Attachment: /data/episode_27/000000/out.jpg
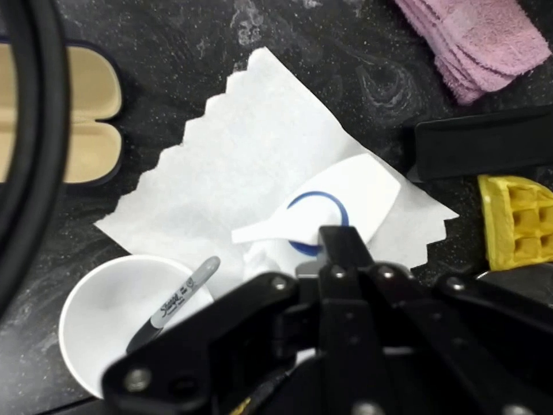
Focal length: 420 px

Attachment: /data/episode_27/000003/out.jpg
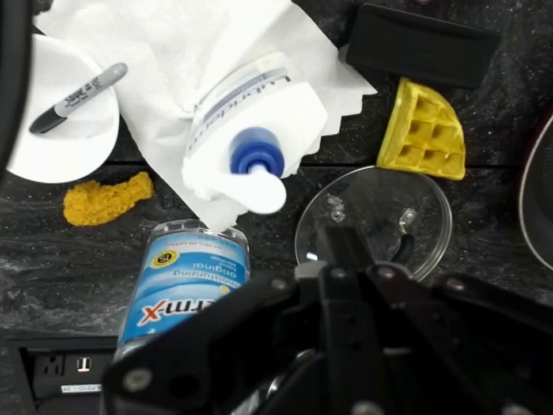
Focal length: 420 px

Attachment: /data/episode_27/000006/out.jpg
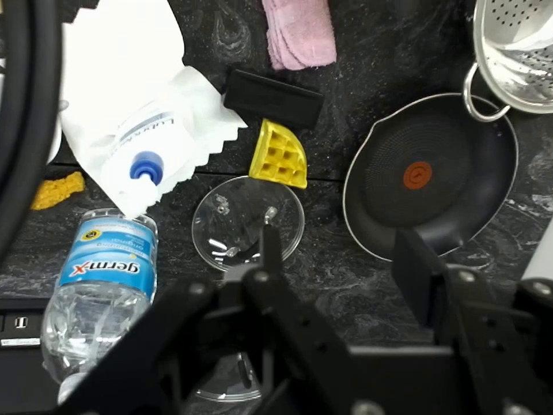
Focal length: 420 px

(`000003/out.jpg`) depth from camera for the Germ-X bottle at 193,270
35.0 centimetres
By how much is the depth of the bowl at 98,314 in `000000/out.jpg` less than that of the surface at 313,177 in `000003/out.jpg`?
10.4 centimetres
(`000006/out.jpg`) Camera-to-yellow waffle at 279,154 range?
56.2 centimetres
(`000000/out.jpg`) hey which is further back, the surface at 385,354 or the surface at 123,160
the surface at 123,160
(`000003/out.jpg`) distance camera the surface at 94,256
43.9 centimetres
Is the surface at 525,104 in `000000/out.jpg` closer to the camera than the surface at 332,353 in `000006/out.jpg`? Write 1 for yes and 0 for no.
0
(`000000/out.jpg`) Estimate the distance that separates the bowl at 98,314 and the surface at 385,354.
29.2 centimetres
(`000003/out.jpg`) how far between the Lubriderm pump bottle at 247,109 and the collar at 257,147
2.6 centimetres
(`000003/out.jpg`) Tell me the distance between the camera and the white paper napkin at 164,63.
36.0 centimetres
